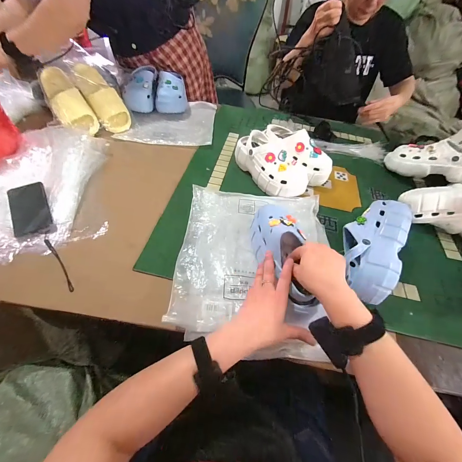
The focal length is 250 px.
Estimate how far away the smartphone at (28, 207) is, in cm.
57.2
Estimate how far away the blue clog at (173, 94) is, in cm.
97.4
